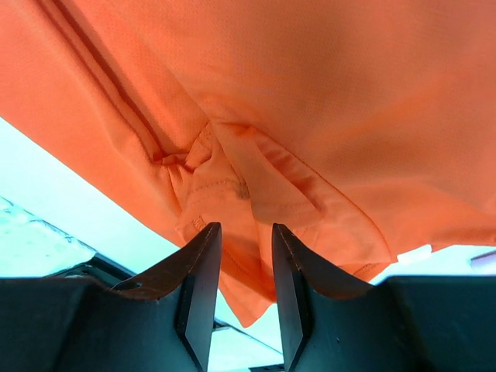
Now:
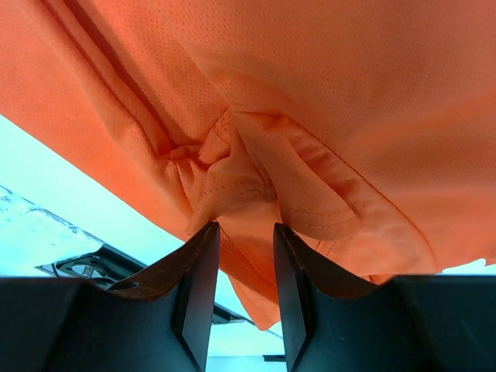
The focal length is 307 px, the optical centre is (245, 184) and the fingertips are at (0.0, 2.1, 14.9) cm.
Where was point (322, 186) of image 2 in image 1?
[285, 183]
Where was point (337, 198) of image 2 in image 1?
[298, 193]
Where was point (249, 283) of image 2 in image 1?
[233, 276]
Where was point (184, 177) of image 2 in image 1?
[174, 178]
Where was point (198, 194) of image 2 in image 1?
[186, 193]
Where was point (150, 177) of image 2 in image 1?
[146, 181]
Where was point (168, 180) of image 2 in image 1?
[161, 182]
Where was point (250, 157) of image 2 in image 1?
[228, 160]
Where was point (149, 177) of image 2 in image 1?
[145, 180]
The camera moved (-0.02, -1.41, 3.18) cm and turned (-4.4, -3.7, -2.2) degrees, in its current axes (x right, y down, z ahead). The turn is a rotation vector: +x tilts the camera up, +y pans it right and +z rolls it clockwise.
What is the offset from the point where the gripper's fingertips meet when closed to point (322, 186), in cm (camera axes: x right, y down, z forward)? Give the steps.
Same point in image 1: (285, 183)
Lens distortion: small
Corrected for the turn = (285, 183) rotated by (4.4, 3.7, 2.2) degrees = (306, 161)
Disparity in y = 161 − 186 = -25 px
Pixels from centre = 161 − 184 = -23 px
Depth = (focal length × move down − pixels from centre × move ahead) ÷ disparity = (307 × (-1.41) − (-23) × 3.18) ÷ (-25) = (-432.87 − (-73.14)) ÷ (-25) = -359.73 ÷ (-25) = 14.4 cm
Right of the camera = (x − centre x) × depth ÷ focal length = (322 − 245) × 14.4 ÷ 307 = 3.6 cm
Down from the camera = (y − centre y) × depth ÷ focal length = (186 − 184) × 14.4 ÷ 307 = 0.1 cm
Offset = (right, down, depth) − fingertips = (3.6, 0.1, 14.4) − (0.0, 2.1, 14.9) = (3.6, -2.0, -0.5) cm
Would closing now pinch that exact spot? maybe
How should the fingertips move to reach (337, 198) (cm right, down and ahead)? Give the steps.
Same point in image 1: (298, 193)
Lens distortion: small
Corrected for the turn = (298, 193) rotated by (4.4, 3.7, 2.2) degrees = (319, 172)
Disparity in y = 172 − 198 = -26 px
Pixels from centre = 172 − 184 = -12 px
Depth = (focal length × move down − pixels from centre × move ahead) ÷ disparity = (307 × (-1.41) − (-12) × 3.18) ÷ (-26) = (-432.87 − (-38.16)) ÷ (-26) = -394.71 ÷ (-26) = 15.2 cm
Right of the camera = (x − centre x) × depth ÷ focal length = (337 − 245) × 15.2 ÷ 307 = 4.6 cm
Down from the camera = (y − centre y) × depth ÷ focal length = (198 − 184) × 15.2 ÷ 307 = 0.7 cm
Offset = (right, down, depth) − fingertips = (4.6, 0.7, 15.2) − (0.0, 2.1, 14.9) = (4.6, -1.4, 0.3) cm
Would closing now pinch that exact spot? maybe
